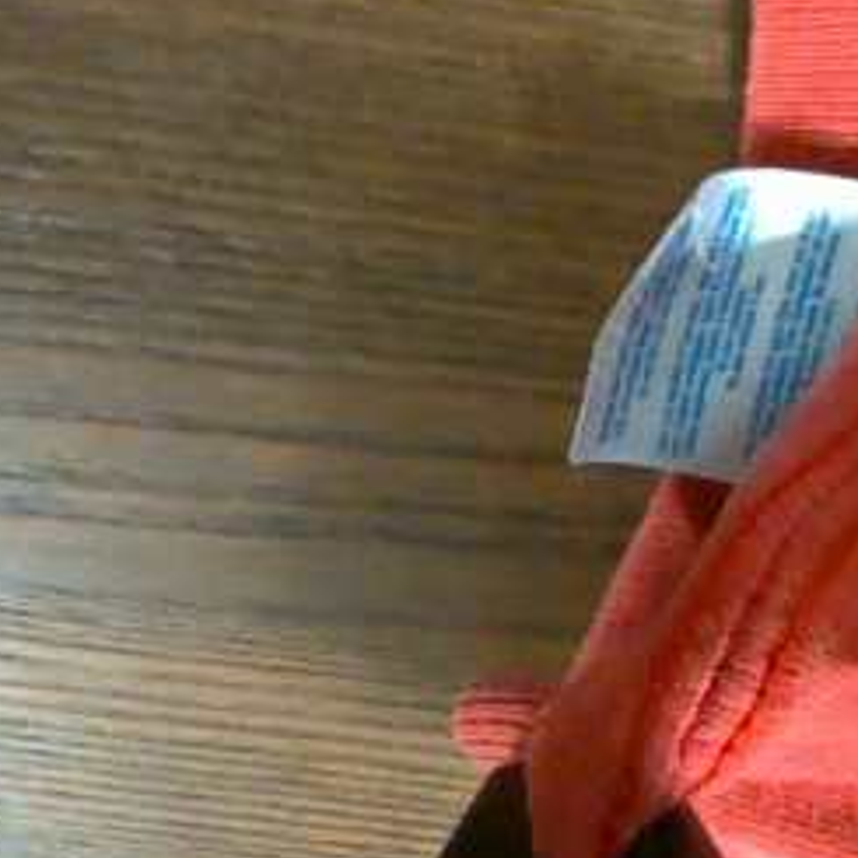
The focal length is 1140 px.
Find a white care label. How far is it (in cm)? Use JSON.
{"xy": [786, 246], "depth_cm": 11.7}
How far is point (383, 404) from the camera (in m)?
0.122
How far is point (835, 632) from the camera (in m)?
0.121
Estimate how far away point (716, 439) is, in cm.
12.1
